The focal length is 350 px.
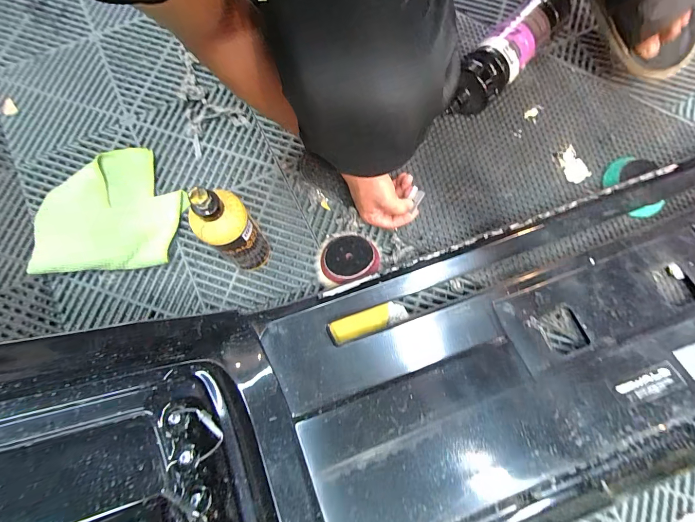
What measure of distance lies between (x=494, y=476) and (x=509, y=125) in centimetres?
53.0

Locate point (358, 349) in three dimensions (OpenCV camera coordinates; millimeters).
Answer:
(15, 125, 495)

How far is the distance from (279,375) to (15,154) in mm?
579

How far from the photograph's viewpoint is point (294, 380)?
1.559 feet

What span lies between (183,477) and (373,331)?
0.29m

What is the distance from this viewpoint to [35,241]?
533 millimetres

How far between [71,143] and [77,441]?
0.47 meters

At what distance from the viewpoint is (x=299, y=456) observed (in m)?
0.47

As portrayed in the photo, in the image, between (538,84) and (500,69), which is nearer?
(500,69)

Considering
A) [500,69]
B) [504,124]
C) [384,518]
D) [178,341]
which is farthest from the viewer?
[504,124]

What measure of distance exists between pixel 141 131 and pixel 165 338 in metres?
0.37

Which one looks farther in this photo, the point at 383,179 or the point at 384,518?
the point at 383,179

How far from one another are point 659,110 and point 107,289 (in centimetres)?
94.9

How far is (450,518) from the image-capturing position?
400mm

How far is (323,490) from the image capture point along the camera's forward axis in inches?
16.42

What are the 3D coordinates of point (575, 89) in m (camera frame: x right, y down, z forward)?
(0.403, -0.302, 0.616)

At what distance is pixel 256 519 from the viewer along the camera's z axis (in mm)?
419

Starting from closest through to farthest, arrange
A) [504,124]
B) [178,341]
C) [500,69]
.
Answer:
[178,341] → [500,69] → [504,124]

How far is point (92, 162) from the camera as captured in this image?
22.46 inches

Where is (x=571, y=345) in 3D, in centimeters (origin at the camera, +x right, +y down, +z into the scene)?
(33.5, 12.6, 52.3)

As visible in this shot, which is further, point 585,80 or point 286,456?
point 585,80

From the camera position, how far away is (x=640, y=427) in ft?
1.41

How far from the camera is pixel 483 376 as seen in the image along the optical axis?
475mm
